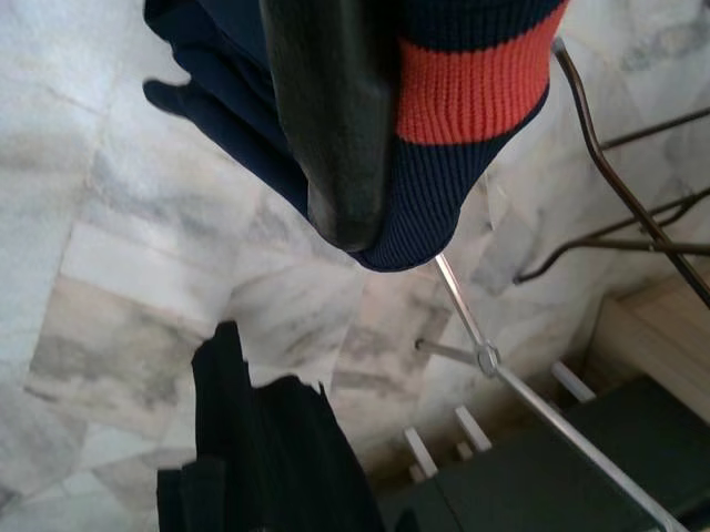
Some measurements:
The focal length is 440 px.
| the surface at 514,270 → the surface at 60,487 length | 1225 mm |
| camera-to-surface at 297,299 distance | 968 mm |
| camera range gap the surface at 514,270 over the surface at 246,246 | 295 mm |
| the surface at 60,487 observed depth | 1022 mm |
